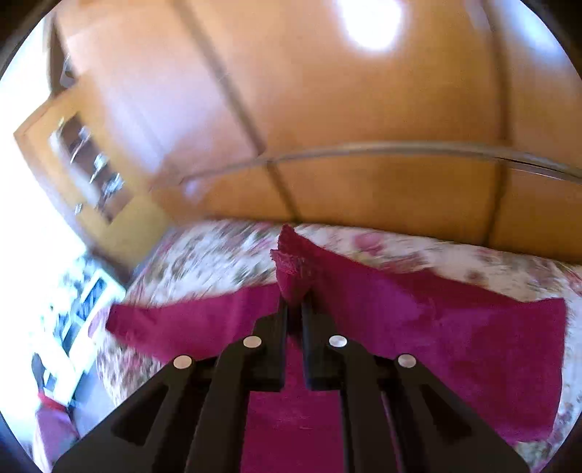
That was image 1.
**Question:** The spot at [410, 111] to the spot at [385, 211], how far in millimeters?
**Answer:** 203 millimetres

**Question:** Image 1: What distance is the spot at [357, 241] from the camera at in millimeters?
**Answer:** 359 millimetres

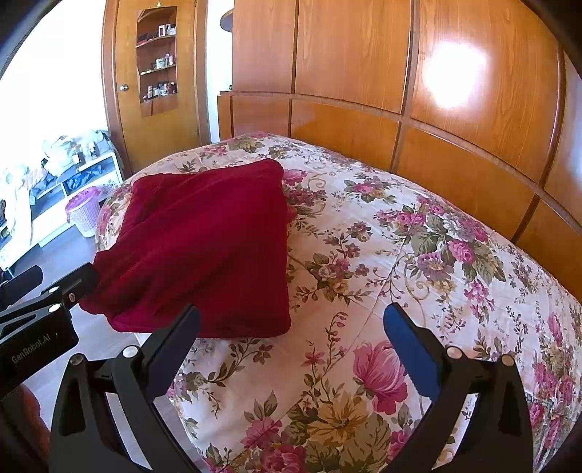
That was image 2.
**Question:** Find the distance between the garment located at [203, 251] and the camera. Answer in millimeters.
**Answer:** 171 millimetres

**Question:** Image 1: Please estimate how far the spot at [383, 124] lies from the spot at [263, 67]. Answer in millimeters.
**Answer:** 219 millimetres

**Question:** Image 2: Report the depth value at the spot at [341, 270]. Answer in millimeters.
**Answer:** 257 millimetres

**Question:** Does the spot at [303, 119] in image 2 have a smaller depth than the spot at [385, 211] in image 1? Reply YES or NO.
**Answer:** NO

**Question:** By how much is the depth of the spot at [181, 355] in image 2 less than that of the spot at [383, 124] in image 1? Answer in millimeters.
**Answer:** 194 millimetres

